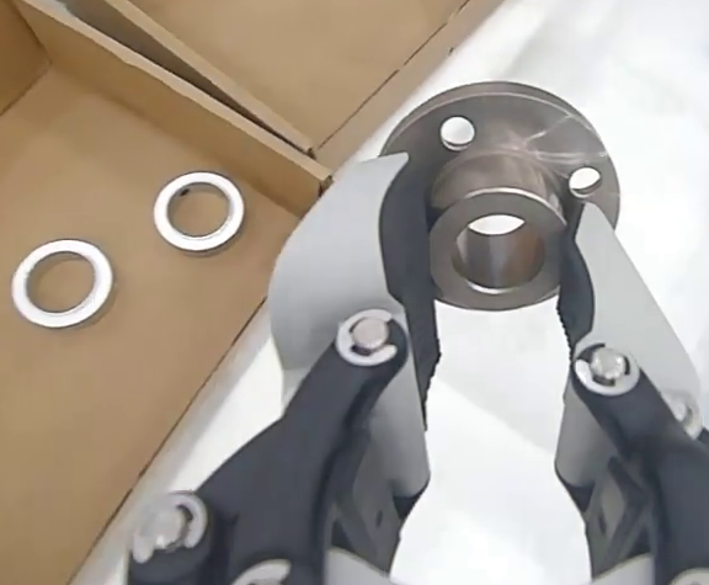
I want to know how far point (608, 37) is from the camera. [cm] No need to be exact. roughly 44 cm
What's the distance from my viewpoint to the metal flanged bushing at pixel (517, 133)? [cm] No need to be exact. roughly 12 cm
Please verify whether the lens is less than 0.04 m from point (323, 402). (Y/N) N
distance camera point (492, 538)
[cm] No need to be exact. roughly 36 cm
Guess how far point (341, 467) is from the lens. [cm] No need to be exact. roughly 8 cm
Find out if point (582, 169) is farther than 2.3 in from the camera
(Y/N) Y
